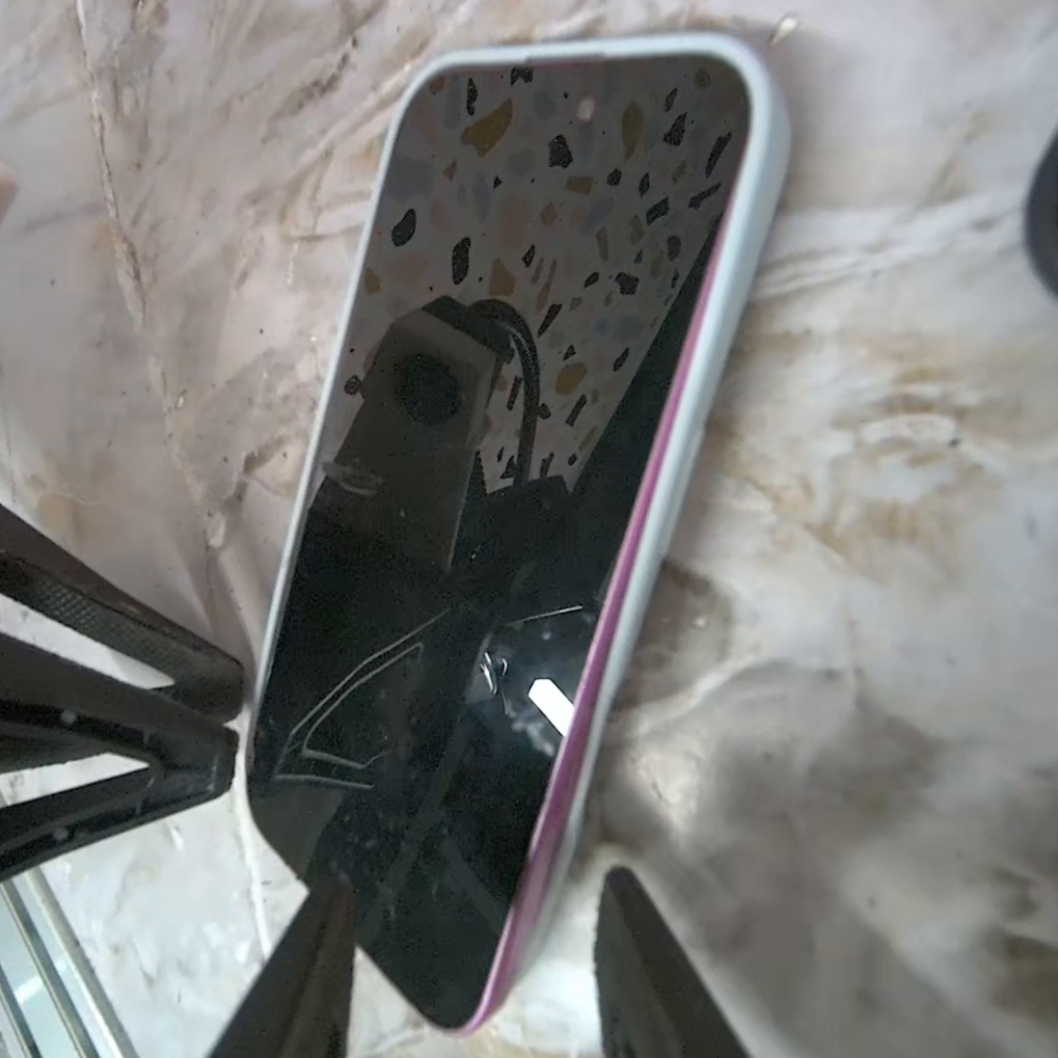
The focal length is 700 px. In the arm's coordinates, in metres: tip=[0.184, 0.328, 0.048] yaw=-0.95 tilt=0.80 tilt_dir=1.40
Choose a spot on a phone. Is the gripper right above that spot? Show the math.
Phone: pixel (584, 170)
Going straight down, the gripper lands at: (531, 865)
Offset right in the picture ≈ 0.011 m
Offset up in the picture ≈ 0.101 m
Picture right, in the arm's axes = (cos(yaw), sin(yaw)) = (cos(-0.95), sin(-0.95)) = (0.582, -0.813)
Picture up, in the arm's axes = (-sin(yaw), cos(yaw)) = (0.813, 0.582)
Move = offset right * picture right + offset up * picture up = 0.011 * (0.582, -0.813) + 0.101 * (0.813, 0.582) = (0.089, 0.050) m
Target = tip + move = (0.184, 0.328) + (0.089, 0.050) = (0.273, 0.378) m
Length of the move = sqrt(0.089^2 + 0.050^2) = 0.102 m
Lined up (within 0.02 m)? 0.102 >= 0.02, so no
